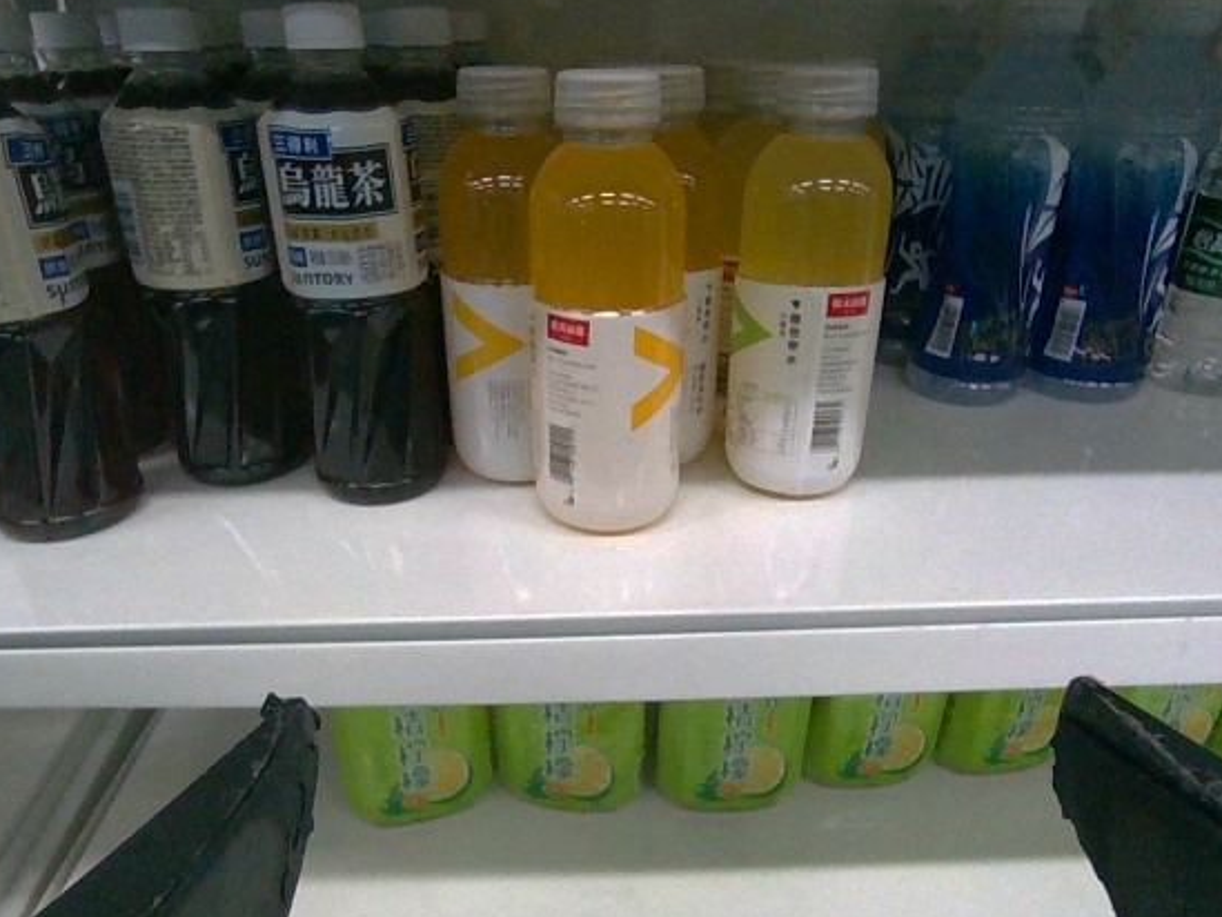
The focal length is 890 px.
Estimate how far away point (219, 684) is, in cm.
34.6
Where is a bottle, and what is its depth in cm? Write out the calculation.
Position in the image: (608, 196)
Edge pixels: (607, 70), (607, 530)
Apparent size = 530 - 70 = 460 px
Real size ≈ 18.0 cm
Distance = focal length × real size / apparent size = 890 × 18.0 / 460 = 34.8 cm
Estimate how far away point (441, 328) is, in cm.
41.2
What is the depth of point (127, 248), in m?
0.39
